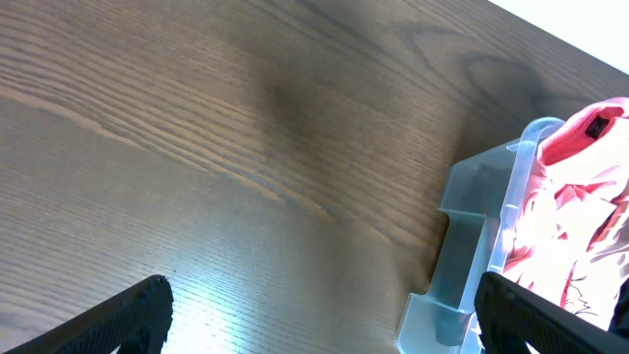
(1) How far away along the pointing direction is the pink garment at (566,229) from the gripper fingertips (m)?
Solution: Moving straight along its axis, the tool tip reaches the level of the pink garment at (566,229) after 0.141 meters.
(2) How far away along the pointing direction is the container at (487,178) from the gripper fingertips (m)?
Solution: Moving straight along its axis, the tool tip reaches the level of the container at (487,178) after 0.221 meters.
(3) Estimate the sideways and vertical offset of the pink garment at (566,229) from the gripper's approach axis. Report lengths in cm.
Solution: To center the pink garment at (566,229) on the tool axis, the gripper moves 20.3 centimeters to the right and 7.8 centimeters down.
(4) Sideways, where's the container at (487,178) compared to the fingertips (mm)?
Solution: To line the gripper up with the container at (487,178), it needs to move 176 millimeters to the right.
